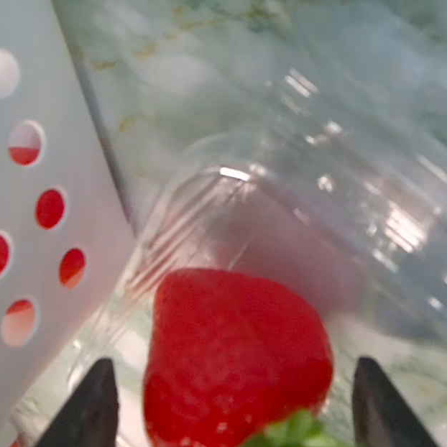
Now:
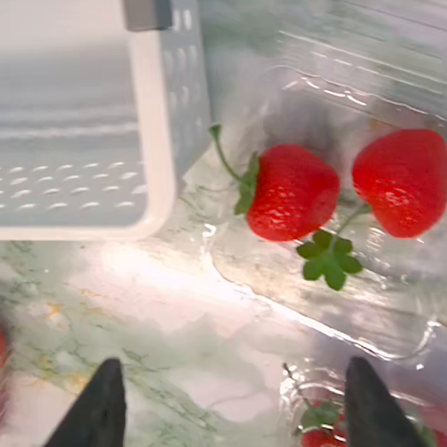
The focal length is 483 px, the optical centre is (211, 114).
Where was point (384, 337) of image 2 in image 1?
out of view
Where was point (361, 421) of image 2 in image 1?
on the gripper
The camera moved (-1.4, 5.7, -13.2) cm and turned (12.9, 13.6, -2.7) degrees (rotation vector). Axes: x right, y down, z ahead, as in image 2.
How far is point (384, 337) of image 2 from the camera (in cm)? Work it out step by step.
Match in image 1: out of view, so can't triangulate
Depth by eye ≈ 22.6 cm
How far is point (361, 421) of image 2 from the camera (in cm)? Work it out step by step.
Match in image 1: it moves with the camera, so can't triangulate
Depth by eye ≈ 7.5 cm
